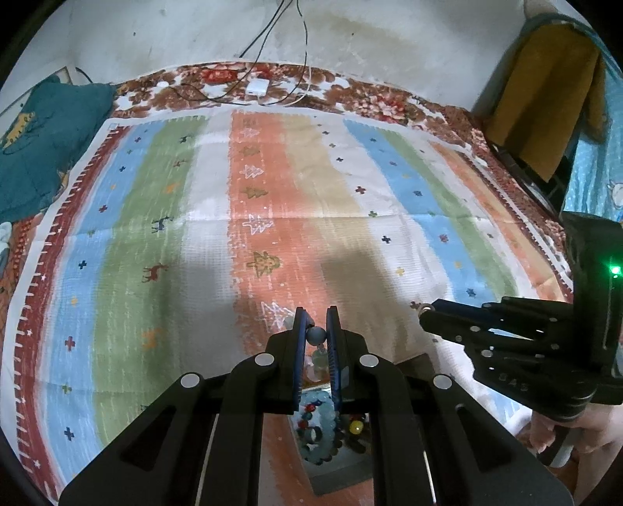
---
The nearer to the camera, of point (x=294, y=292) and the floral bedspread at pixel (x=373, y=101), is point (x=294, y=292).
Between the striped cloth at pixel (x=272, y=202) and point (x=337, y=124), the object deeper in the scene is point (x=337, y=124).
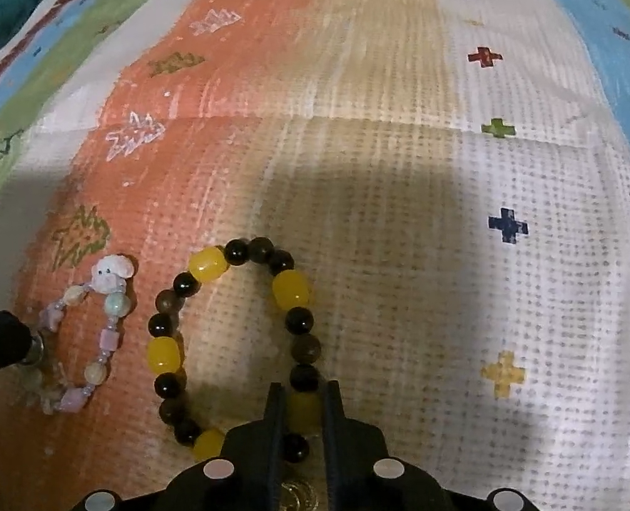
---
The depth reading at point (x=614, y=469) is 3 inches.
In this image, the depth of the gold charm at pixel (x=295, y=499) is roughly 4 inches.
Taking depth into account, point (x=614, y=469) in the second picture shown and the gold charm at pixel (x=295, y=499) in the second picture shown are 4 inches apart.
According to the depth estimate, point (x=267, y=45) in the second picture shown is 9 inches from the camera.
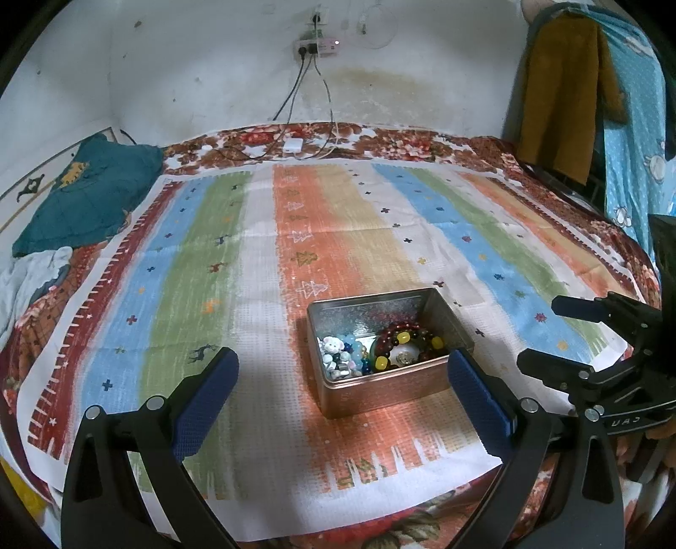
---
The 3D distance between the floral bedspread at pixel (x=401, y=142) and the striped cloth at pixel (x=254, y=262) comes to 35 inches.
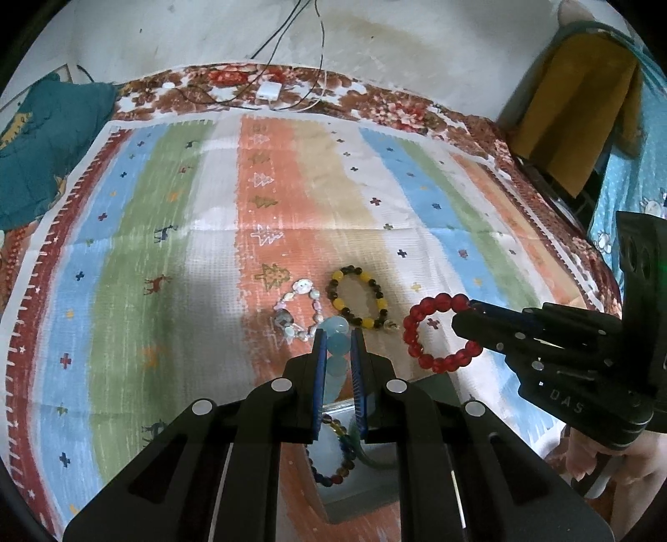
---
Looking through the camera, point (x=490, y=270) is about 17 inches away.
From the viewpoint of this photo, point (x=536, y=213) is 29 inches away.
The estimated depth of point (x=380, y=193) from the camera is 18 inches.
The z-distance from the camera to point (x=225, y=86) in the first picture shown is 24 inches.
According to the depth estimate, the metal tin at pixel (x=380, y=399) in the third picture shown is 8 inches from the camera.
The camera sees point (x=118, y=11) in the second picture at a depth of 12 inches.
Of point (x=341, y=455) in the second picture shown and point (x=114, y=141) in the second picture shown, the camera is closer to point (x=341, y=455) in the second picture shown.
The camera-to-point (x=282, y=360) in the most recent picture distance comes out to 9 inches.
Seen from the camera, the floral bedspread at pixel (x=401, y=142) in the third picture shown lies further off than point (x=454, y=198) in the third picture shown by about 13 inches.
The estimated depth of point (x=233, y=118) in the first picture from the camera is 20 inches.
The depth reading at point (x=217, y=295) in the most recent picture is 10 inches.
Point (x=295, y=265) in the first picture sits 12 inches from the camera.
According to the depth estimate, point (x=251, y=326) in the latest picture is 10 inches from the camera.
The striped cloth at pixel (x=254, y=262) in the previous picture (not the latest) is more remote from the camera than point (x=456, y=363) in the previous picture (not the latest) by 11 inches.
